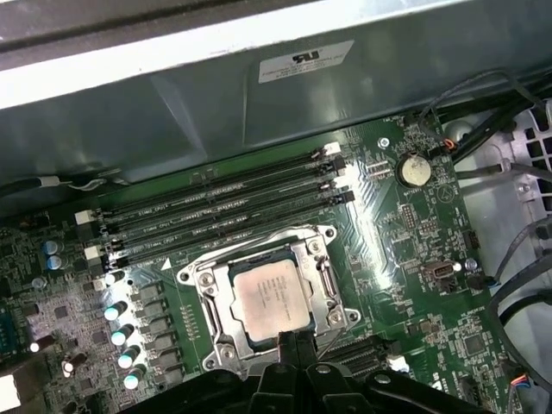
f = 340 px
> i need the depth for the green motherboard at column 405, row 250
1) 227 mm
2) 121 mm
1
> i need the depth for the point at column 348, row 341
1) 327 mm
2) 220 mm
2
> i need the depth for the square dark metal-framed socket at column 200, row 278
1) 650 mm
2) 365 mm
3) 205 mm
3
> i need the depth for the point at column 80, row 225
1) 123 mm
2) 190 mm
2
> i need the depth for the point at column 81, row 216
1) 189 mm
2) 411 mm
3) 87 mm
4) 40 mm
1
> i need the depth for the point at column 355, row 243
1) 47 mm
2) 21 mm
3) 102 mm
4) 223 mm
4
